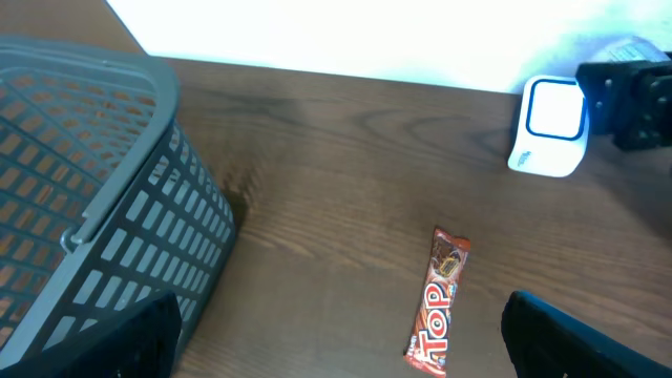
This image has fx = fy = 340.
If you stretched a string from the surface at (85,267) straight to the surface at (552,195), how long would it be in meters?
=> It comes to 0.557 meters.
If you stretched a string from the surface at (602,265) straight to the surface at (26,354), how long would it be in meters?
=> It comes to 0.592 meters.
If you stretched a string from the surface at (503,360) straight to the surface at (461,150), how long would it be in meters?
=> It comes to 0.302 meters.
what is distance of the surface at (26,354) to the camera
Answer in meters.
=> Roughly 0.214 meters from the viewpoint.
